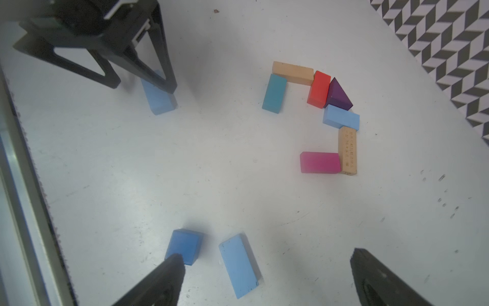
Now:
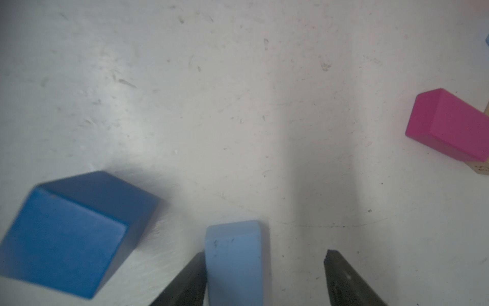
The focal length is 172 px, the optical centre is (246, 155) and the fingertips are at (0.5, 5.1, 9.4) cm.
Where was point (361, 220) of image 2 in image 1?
[295, 217]
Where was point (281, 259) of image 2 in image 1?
[261, 247]
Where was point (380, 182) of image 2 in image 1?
[297, 197]
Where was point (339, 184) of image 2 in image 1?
[278, 204]
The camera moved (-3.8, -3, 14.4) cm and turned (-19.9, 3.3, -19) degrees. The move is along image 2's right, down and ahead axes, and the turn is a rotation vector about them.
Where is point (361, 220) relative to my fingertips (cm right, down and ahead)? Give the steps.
In image 1: (295, 217)
Lens distortion: small
Without the rotation = (295, 217) rotated by (19.9, -3.3, 19) degrees = (270, 165)
Disparity in x = 270 - 361 = -91 px
Pixels from centre = 270 - 246 = 24 px
Depth = (focal length × move right - pixels from centre × move ahead) / disparity = (172 × (-3.8) - 24 × 14.4) / (-91) = (-653.6 - 345.6) / (-91) = -999.2 / (-91) = 11.0 cm
Right of the camera ≈ 7.3 cm
Down from the camera ≈ 3.9 cm
From the fingertips = (right, down, depth) - fingertips = (7.3, 3.9, 11.0) - (0.5, 5.1, 9.4) = (6.8, -1.2, 1.6) cm
Between the fingers? no
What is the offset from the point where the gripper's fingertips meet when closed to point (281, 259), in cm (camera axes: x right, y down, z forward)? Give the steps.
In image 1: (261, 247)
Lens distortion: small
Without the rotation = (261, 247) rotated by (19.9, -3.3, 19) degrees = (232, 179)
Disparity in y = 179 - 259 = -80 px
Pixels from centre = 179 - 155 = 24 px
Depth = (focal length × move down - pixels from centre × move ahead) / disparity = (172 × (-3) - 24 × 14.4) / (-80) = (-516 - 345.6) / (-80) = -861.6 / (-80) = 10.8 cm
Right of the camera ≈ 2.2 cm
Down from the camera ≈ 6.1 cm
From the fingertips = (right, down, depth) - fingertips = (2.2, 6.1, 10.8) - (0.5, 5.1, 9.4) = (1.7, 1.0, 1.4) cm
Between the fingers? maybe
